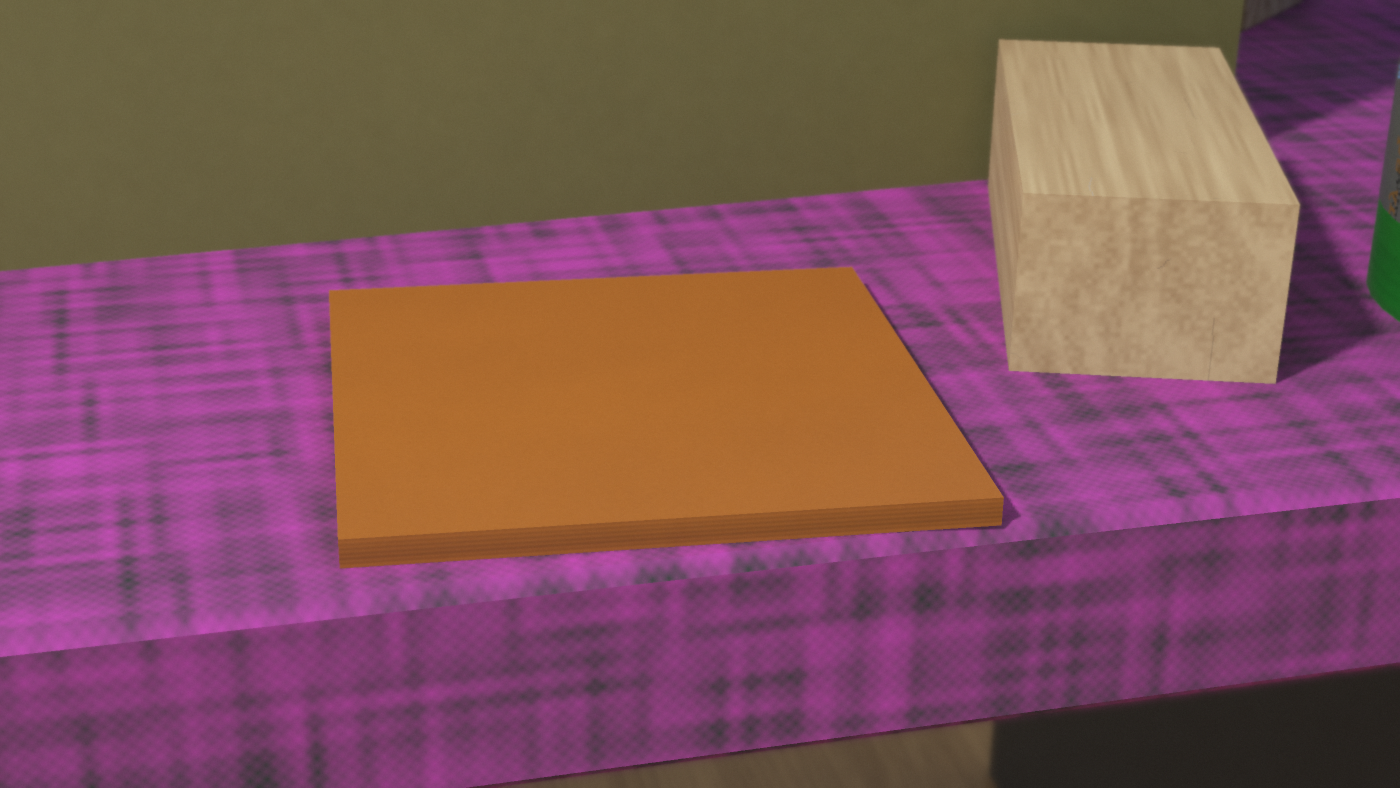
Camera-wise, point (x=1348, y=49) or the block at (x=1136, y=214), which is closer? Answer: The block at (x=1136, y=214)
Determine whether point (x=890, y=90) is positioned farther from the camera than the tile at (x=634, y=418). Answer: Yes
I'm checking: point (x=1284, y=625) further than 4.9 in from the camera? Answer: Yes
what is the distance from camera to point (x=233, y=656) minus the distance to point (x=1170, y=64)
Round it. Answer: About -5 in
